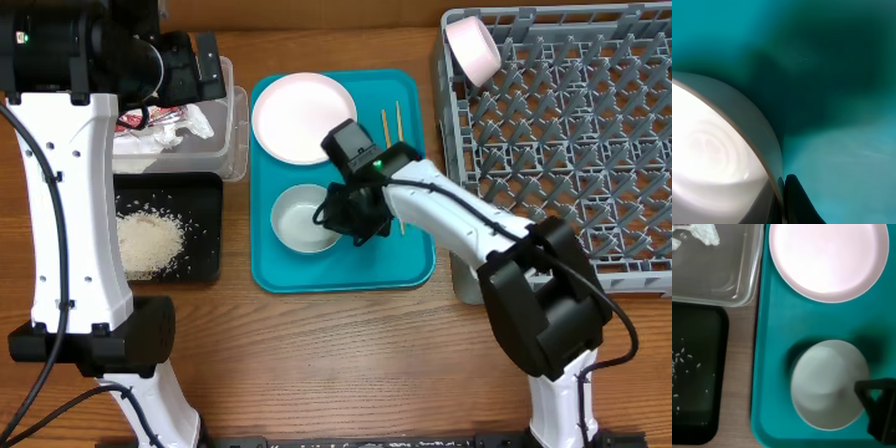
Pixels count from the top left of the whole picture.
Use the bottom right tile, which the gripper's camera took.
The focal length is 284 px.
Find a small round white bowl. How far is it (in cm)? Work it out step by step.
Location: (828, 383)
Opposite edges: (830, 340), (830, 430)
Apparent size = 430 − 340 = 90 px
True size ≈ 12.6 cm
Depth = focal length × true size / apparent size = 284 × 12.6 / 90 = 39.8 cm
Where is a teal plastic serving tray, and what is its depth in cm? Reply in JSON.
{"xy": [780, 314], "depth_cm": 42.8}
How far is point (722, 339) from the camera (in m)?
0.412
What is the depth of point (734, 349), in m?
0.417
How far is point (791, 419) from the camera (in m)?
0.425
